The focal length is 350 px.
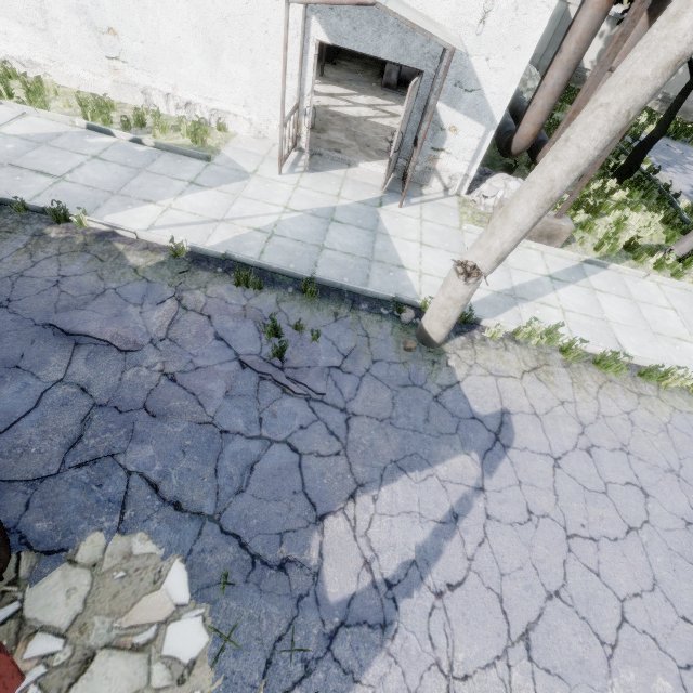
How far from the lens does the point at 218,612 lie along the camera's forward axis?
3.13 m

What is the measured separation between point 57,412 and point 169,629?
2.59 m

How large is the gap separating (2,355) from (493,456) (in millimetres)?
6324

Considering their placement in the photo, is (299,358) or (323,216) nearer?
(299,358)

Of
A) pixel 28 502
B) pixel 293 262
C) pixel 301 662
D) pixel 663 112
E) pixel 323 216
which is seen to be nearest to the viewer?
pixel 301 662

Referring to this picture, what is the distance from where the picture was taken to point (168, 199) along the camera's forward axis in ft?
22.1

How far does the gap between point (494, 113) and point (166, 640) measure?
34.2 feet

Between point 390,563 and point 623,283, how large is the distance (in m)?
8.43

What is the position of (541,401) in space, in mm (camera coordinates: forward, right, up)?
(5438, 3067, -858)

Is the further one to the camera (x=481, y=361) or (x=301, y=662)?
(x=481, y=361)

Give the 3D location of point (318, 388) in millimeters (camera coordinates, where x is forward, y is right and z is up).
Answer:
(4699, -374, -565)

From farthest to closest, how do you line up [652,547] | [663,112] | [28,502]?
[663,112] → [652,547] → [28,502]

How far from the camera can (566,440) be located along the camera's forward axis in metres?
5.07

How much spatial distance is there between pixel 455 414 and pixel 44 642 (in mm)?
4717

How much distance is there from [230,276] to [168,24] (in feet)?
20.9

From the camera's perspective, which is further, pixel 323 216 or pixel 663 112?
pixel 663 112

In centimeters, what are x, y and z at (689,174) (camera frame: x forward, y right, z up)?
(1477, 1461, 732)

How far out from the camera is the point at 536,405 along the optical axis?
536cm

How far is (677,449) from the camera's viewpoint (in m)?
5.36

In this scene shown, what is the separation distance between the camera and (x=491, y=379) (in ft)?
18.1

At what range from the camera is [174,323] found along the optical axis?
499 centimetres

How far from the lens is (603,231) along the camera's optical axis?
9242mm

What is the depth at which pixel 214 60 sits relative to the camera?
25.9 ft
